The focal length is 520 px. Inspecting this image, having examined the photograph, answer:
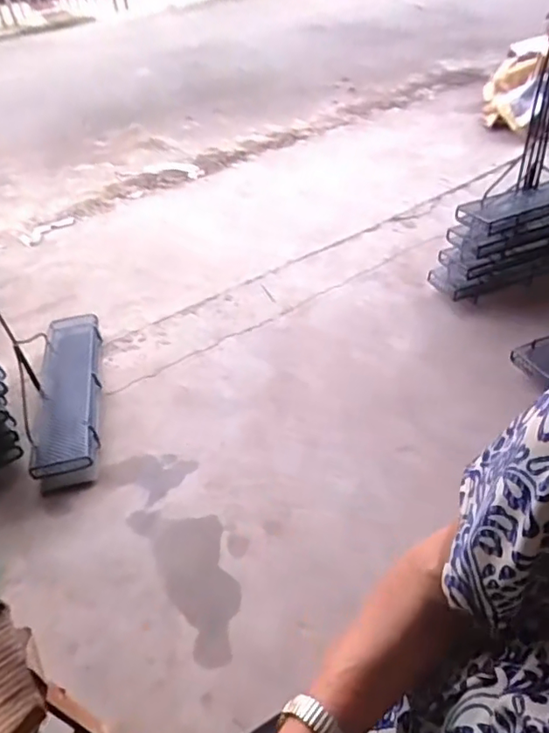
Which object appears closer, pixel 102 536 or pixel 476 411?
pixel 102 536

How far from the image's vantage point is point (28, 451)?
1.35 metres

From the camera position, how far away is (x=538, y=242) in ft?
5.14

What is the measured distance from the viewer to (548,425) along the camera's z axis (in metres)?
0.24

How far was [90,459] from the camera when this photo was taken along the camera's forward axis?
1318 millimetres

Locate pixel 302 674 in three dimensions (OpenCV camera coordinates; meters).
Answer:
(0.053, 0.577, 0.982)

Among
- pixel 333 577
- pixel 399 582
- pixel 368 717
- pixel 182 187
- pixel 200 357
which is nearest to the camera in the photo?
pixel 368 717

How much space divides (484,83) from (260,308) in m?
1.62

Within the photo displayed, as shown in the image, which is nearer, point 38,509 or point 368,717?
point 368,717

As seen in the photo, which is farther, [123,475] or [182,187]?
[182,187]

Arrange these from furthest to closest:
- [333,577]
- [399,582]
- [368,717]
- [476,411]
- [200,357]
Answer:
[200,357] → [476,411] → [333,577] → [399,582] → [368,717]

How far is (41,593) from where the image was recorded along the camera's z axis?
1.11 m

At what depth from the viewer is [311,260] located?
1922mm

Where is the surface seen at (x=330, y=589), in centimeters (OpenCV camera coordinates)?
(12.0, 47.7, 112.1)

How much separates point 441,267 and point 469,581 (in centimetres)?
152.8

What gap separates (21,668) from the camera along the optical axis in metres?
0.47

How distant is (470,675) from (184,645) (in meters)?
0.79

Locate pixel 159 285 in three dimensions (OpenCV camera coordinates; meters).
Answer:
(-0.416, -0.292, 1.898)

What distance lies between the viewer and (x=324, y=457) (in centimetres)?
135.7

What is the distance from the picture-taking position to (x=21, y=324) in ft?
6.29

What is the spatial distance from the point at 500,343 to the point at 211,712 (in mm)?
1294

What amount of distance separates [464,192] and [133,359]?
4.985 ft

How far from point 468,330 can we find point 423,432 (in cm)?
47.3
